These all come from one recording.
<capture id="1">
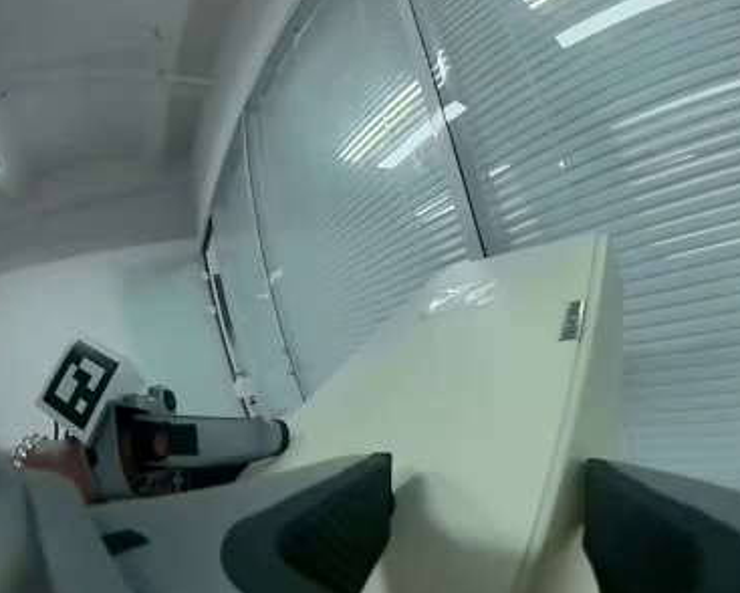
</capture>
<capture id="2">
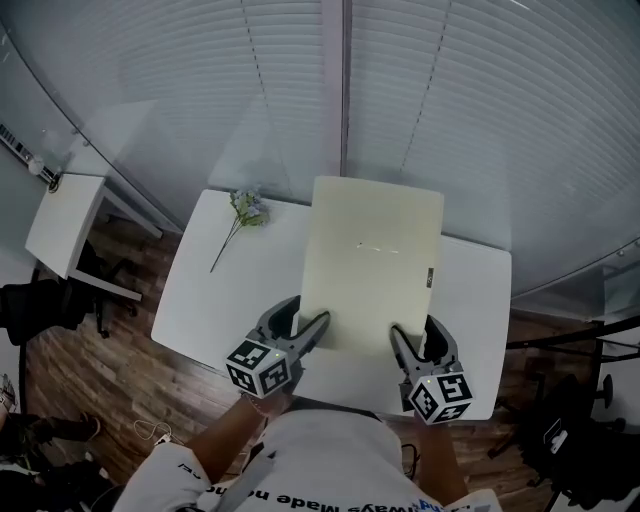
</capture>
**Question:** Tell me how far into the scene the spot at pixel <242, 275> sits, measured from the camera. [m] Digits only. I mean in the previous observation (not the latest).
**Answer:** 1.81

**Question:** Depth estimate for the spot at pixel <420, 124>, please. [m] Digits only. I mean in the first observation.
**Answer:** 0.57

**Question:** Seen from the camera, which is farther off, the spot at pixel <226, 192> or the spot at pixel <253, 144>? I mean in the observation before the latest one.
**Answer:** spot at pixel <226, 192>

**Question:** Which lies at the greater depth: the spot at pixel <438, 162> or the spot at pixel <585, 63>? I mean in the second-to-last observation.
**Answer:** spot at pixel <438, 162>

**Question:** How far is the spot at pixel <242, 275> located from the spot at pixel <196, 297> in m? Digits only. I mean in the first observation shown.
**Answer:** 1.59

